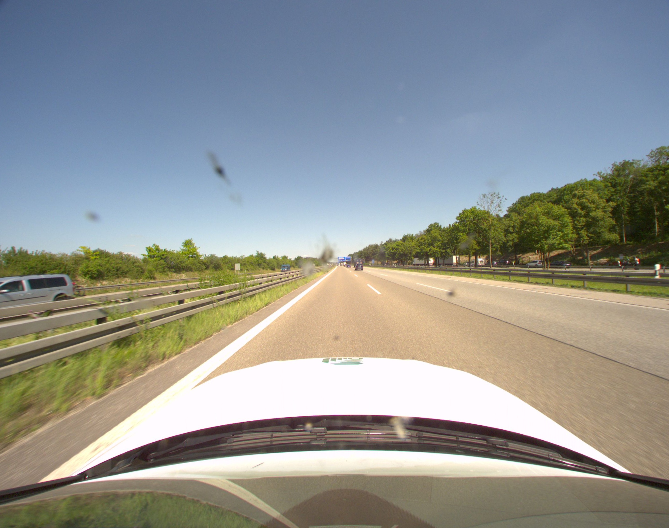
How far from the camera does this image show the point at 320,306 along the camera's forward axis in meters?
9.11

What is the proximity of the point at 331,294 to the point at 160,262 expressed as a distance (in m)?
44.0

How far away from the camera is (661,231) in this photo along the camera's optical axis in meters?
52.5

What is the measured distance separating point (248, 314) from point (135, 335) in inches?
136

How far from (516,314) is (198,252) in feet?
200

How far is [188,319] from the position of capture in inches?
228

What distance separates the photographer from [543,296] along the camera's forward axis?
1027cm

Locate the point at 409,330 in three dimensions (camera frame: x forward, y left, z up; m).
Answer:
(5.57, -1.56, -1.48)

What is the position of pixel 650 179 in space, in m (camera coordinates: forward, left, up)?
(46.04, -57.21, 15.04)

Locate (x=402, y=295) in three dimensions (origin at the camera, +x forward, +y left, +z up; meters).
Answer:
(11.76, -2.97, -1.51)

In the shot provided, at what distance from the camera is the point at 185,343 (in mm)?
4676

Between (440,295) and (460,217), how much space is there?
41.8 metres

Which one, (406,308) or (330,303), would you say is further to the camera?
(330,303)

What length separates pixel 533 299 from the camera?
9517 mm

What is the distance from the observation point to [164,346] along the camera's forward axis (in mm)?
4159

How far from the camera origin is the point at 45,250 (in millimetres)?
28685

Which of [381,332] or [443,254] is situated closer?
[381,332]

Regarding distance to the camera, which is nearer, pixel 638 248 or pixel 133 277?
pixel 133 277

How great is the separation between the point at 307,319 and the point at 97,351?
4.14 metres

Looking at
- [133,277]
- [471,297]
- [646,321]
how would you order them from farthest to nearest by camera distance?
[133,277] > [471,297] > [646,321]

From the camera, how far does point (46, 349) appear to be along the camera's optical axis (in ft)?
10.1

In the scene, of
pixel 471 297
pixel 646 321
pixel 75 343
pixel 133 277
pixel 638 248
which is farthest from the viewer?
pixel 638 248

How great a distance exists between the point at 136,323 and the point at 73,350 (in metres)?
1.08
